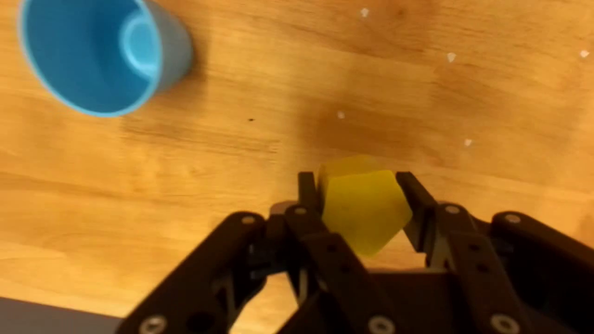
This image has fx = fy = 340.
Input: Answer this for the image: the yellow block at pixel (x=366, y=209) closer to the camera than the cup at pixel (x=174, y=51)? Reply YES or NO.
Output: YES
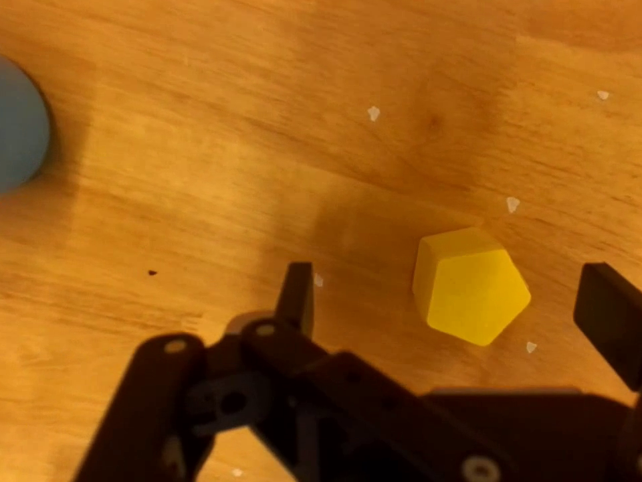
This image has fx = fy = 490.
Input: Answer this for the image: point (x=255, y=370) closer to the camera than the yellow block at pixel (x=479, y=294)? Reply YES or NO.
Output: YES
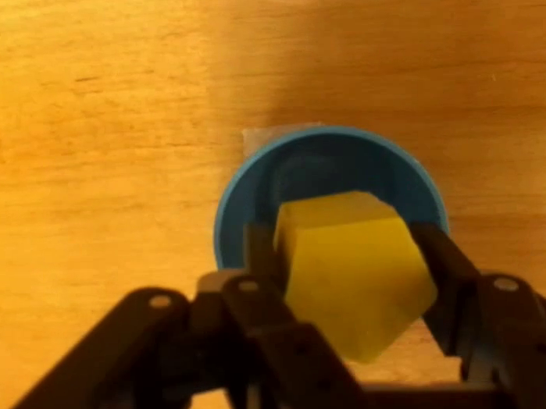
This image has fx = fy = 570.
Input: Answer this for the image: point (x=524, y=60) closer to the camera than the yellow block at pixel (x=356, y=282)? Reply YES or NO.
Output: NO
